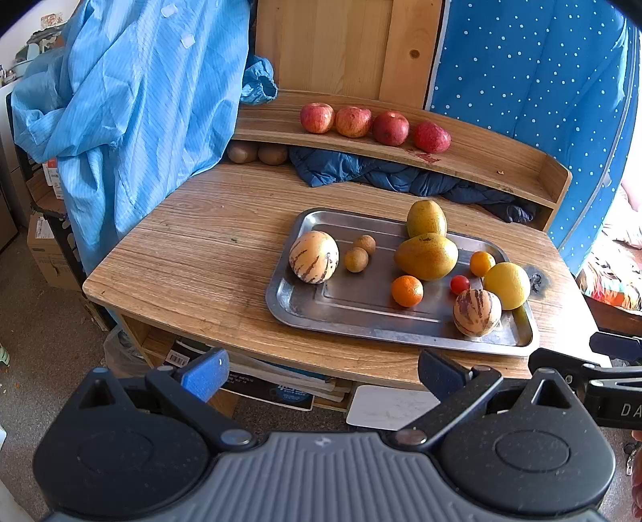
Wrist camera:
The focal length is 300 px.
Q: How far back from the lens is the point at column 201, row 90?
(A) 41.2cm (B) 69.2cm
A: A
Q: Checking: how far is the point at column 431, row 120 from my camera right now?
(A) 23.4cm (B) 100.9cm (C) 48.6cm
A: C
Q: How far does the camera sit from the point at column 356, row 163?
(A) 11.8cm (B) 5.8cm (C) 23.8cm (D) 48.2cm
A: D
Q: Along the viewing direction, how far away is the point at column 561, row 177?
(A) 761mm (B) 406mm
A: B
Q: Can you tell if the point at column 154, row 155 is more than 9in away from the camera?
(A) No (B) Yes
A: B
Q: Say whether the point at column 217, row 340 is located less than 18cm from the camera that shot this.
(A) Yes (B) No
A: B
